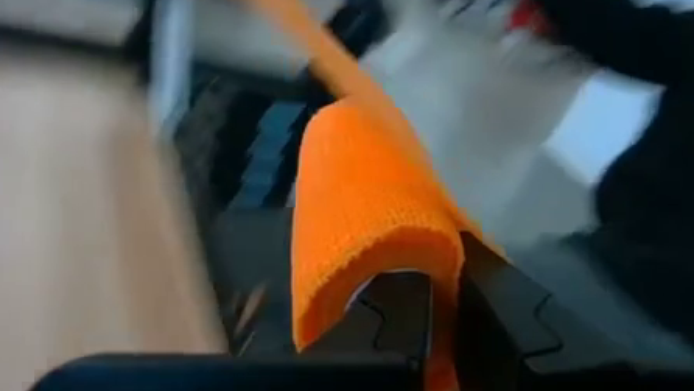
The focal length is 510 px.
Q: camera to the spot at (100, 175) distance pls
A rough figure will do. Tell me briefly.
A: It's roughly 416 mm from the lens.
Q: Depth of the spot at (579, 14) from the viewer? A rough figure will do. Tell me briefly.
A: The depth is 595 mm.
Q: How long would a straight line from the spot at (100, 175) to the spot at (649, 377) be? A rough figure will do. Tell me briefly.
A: It comes to 440 mm.
